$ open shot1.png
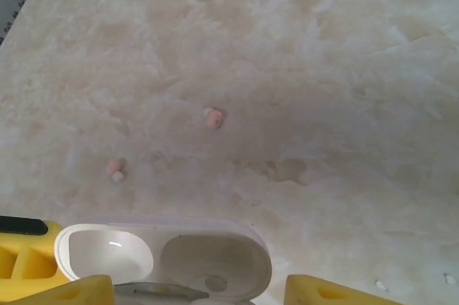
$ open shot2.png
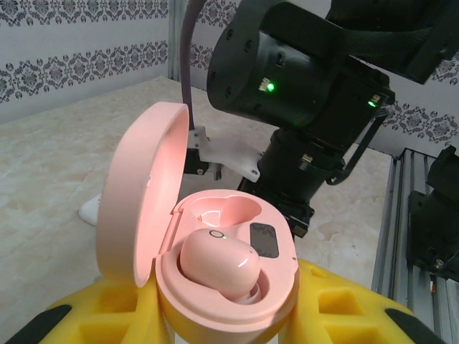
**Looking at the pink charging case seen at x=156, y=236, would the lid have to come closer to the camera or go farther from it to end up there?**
Farther.

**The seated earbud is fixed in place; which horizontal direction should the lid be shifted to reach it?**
Right.

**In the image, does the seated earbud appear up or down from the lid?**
Down.

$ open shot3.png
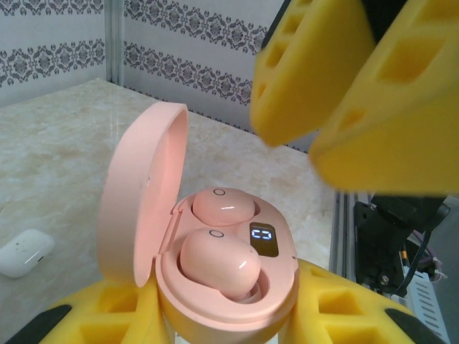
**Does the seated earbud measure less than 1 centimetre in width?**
No.

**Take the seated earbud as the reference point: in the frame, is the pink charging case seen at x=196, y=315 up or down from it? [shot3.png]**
Down.

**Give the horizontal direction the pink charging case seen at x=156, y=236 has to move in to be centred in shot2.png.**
Right.

